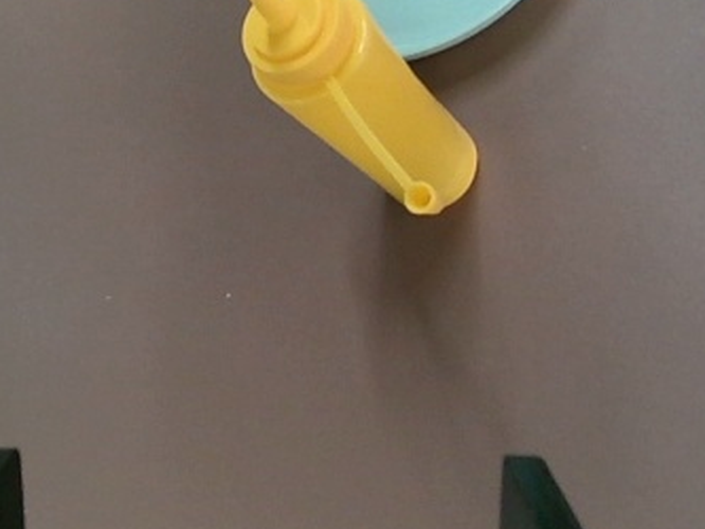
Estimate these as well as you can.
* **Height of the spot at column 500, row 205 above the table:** 0 centimeters
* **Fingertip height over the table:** 20 centimeters
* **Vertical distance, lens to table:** 35 centimeters
